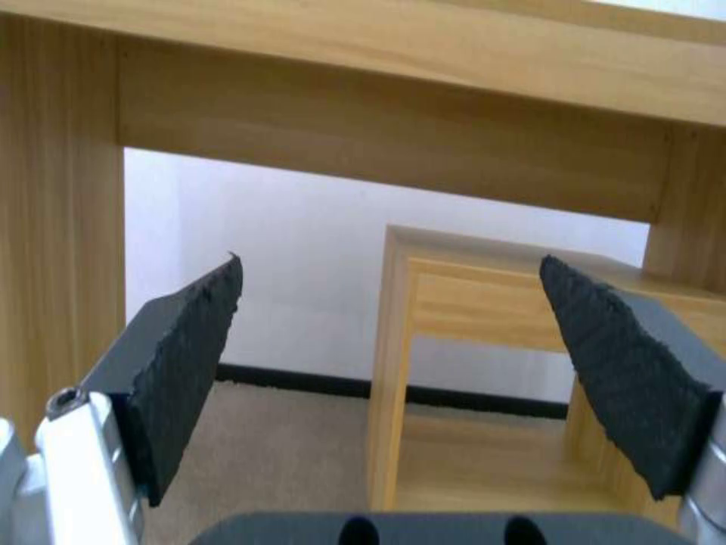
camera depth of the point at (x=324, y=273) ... 1177 mm
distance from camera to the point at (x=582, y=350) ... 104 mm
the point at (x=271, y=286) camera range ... 1182 mm
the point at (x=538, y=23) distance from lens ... 443 mm
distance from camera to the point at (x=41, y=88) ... 627 mm
